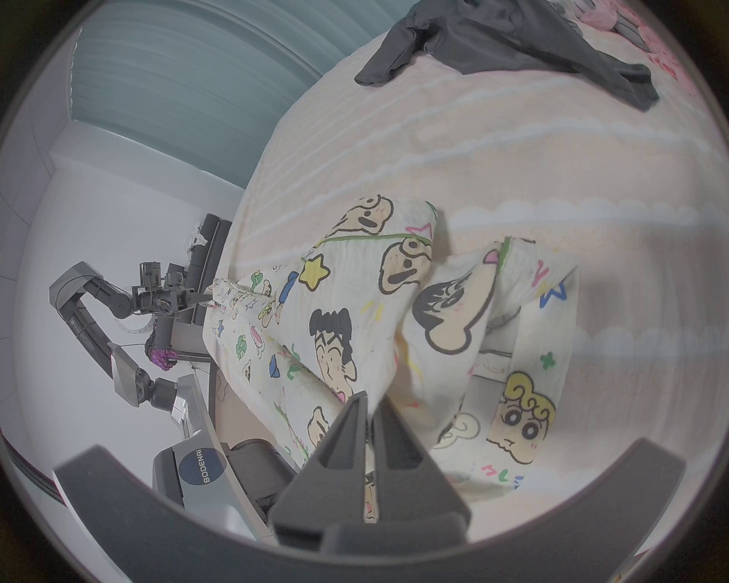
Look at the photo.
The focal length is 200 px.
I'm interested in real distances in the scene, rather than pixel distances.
Prompt: Give an estimate of the distance between the spot at pixel (538, 224) and the spot at pixel (482, 245).
Response: 37 mm

Prompt: i need the depth for the spot at pixel (512, 210)
Response: 100 mm

Prompt: Can you tell how far the spot at pixel (266, 386) is from the camera?
Response: 202 mm

Prompt: Let me check the distance from the spot at pixel (512, 210) to the spot at pixel (227, 166).
Response: 2514 mm

Prompt: How far from the camera would you say the spot at pixel (214, 267) is?
Response: 1762 mm

Prompt: Could you work out the distance between the spot at pixel (214, 267) and the spot at pixel (303, 238)?
Response: 2135 mm

